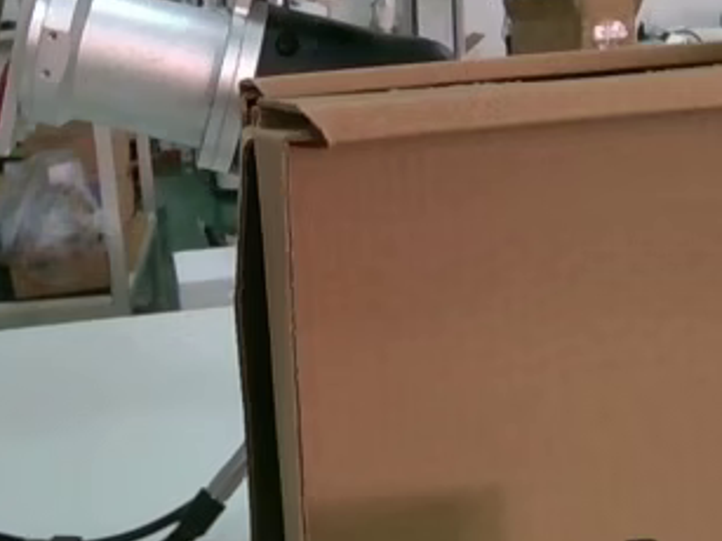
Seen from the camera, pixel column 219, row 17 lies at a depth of 38.6cm.
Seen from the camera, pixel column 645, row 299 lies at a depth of 21.6cm.
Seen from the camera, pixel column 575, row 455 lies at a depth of 22.1cm.
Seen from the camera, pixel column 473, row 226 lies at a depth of 20.3cm.
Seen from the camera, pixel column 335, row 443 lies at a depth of 20.7cm.
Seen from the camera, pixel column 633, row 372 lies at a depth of 22.0cm.
